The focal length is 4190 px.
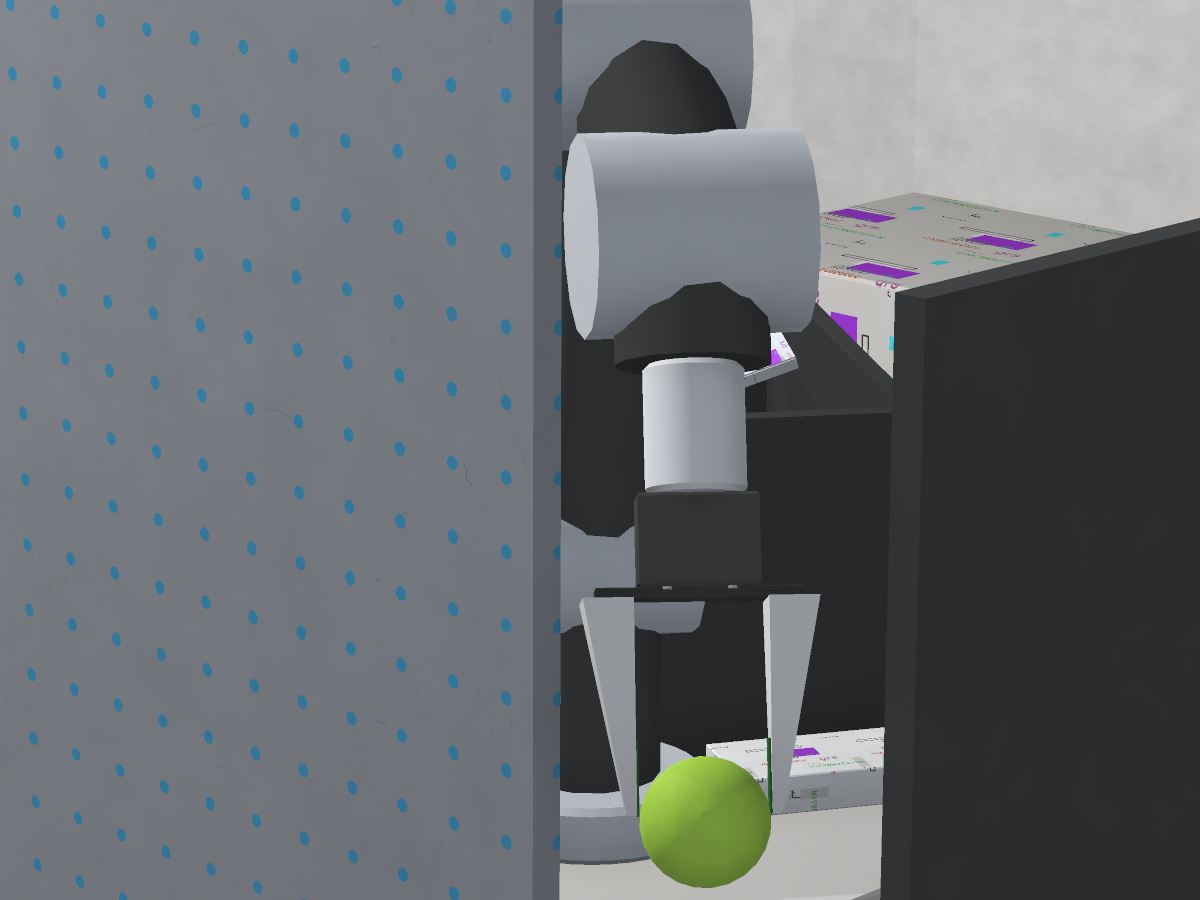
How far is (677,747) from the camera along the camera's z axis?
262.2 cm

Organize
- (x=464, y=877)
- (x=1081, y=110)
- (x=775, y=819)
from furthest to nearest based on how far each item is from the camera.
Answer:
(x=1081, y=110), (x=775, y=819), (x=464, y=877)

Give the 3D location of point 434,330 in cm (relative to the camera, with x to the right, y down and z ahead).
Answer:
(-8.5, -6.1, 215.3)

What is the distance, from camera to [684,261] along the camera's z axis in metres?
2.153

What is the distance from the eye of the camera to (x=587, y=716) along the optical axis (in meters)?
2.452

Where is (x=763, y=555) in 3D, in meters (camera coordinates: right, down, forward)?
(0.101, 0.065, 2.600)

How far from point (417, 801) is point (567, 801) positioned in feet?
0.766

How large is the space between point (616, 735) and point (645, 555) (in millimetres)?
94

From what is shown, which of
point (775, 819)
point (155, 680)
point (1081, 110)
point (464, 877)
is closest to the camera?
point (464, 877)

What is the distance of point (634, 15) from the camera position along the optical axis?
7.327 feet

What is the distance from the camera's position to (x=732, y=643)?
261.1 centimetres

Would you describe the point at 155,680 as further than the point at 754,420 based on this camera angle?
No

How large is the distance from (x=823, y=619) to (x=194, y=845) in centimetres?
45.8

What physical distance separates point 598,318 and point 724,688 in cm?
50.6

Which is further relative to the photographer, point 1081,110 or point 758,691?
point 1081,110

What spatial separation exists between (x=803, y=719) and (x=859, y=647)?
58mm

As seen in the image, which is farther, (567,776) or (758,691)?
(758,691)

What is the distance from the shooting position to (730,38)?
2.241 meters

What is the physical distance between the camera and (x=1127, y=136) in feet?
17.498

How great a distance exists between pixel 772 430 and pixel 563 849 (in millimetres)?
308

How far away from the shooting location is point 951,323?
2116mm

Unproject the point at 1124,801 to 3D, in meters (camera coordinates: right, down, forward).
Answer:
(0.288, 0.193, 2.307)

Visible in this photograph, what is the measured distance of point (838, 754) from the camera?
2.565 meters
